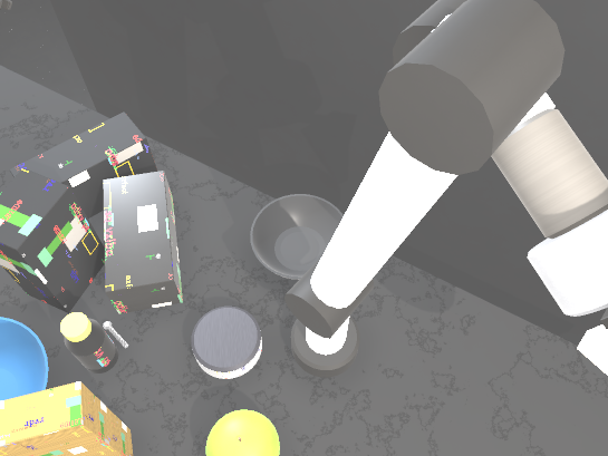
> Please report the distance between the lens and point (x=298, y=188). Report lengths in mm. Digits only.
1441
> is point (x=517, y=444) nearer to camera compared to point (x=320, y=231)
yes
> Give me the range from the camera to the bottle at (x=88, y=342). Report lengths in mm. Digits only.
656
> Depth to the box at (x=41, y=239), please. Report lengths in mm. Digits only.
656
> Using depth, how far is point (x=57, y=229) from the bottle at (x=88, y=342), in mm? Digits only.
136
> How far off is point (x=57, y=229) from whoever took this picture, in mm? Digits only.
676
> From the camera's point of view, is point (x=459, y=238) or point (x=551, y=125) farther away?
point (x=459, y=238)
